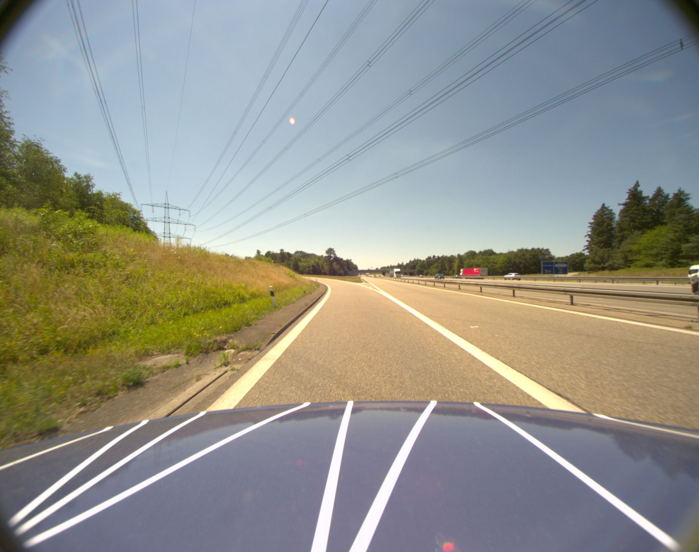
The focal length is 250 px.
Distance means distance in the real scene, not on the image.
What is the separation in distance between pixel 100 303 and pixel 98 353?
232 cm

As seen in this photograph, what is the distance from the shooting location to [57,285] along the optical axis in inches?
222

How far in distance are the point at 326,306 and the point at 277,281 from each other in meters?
7.68

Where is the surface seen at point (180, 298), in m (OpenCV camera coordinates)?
(-6.14, 0.70, 8.85)

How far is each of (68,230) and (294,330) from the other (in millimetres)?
9280

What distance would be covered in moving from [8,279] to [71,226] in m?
5.82

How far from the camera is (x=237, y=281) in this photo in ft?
45.9

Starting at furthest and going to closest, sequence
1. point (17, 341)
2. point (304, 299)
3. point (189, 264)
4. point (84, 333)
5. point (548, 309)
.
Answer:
point (304, 299) → point (189, 264) → point (548, 309) → point (84, 333) → point (17, 341)

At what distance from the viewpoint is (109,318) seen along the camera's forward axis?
238 inches

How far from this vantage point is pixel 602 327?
7.20m

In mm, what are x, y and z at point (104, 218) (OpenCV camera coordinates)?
(-31344, -7685, 31185)

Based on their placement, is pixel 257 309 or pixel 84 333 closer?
pixel 84 333

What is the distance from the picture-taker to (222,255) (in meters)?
19.7

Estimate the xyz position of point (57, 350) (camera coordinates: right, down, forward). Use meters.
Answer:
(-5.01, 1.22, 4.19)

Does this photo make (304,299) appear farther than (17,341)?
Yes

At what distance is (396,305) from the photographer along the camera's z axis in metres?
13.8

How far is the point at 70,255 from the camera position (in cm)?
809

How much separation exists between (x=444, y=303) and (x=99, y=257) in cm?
1524

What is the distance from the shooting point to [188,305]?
845 cm

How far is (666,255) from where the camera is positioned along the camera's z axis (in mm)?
68872

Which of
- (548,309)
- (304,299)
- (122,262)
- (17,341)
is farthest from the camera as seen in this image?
(304,299)

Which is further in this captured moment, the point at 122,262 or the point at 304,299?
the point at 304,299

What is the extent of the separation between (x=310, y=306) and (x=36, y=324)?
8.94 meters
